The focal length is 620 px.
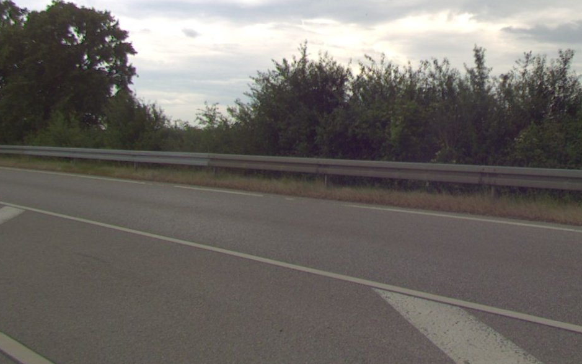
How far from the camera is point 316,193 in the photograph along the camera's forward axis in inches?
501

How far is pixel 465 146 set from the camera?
12572 mm

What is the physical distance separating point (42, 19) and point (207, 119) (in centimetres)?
2089

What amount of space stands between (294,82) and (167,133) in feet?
22.4

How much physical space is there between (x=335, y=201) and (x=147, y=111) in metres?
13.3

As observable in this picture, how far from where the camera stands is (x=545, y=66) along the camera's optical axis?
1235 centimetres

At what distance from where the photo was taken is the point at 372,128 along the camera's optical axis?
567 inches

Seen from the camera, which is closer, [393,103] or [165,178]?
[393,103]

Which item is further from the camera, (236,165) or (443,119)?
(236,165)

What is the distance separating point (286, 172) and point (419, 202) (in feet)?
13.0

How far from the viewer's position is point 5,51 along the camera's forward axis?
3577 centimetres

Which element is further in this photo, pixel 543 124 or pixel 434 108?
pixel 434 108

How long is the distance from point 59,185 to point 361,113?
319 inches

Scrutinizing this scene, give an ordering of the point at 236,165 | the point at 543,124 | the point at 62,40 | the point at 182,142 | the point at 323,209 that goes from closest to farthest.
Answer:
the point at 323,209, the point at 543,124, the point at 236,165, the point at 182,142, the point at 62,40

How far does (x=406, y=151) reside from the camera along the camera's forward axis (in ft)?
43.1

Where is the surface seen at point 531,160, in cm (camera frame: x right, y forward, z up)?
(447, 1107, 35)

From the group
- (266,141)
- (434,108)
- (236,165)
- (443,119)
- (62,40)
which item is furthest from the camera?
(62,40)

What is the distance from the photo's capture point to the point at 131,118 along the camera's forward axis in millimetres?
22949

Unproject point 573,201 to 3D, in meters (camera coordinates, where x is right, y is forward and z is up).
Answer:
(4.80, 10.11, -0.34)

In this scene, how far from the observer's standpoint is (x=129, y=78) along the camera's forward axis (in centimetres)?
3753

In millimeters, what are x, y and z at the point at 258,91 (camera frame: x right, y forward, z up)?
(-976, 18925, 2685)

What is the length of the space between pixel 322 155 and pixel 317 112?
4.46ft

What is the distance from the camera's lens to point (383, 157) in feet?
46.8
